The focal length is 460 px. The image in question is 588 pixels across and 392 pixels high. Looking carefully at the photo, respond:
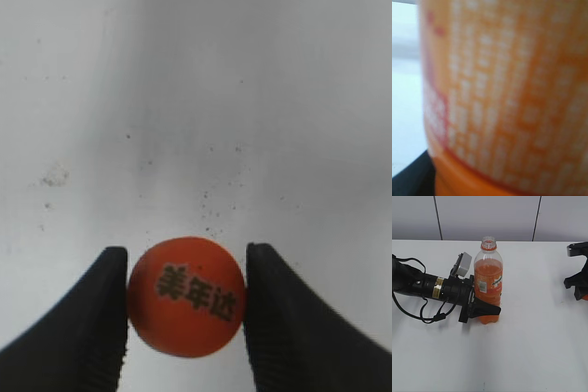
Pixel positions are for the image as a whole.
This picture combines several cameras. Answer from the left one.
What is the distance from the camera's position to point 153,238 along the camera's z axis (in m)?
0.153

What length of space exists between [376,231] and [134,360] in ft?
0.313

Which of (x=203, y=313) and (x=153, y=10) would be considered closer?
(x=203, y=313)

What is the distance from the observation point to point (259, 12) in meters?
0.134

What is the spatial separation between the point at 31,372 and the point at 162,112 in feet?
0.297

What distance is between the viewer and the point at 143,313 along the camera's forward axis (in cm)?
10.7

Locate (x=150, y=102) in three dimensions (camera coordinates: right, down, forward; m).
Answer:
(-0.014, -0.029, 0.140)

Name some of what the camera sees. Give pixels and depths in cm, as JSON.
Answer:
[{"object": "cap", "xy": [186, 296], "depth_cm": 10.4}]

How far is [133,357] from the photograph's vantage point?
164 mm

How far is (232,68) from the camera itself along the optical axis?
139 millimetres

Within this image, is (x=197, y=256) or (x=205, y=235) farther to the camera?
(x=205, y=235)

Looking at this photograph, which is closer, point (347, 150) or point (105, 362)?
point (105, 362)

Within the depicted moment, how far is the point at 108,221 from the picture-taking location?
0.492 feet

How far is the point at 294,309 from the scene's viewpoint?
0.286 ft

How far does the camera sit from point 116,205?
0.149m

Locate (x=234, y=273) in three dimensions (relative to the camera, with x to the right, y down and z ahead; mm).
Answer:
(9, 19, 112)

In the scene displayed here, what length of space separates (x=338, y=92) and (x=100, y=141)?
7.6cm

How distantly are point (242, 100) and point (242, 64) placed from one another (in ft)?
0.035
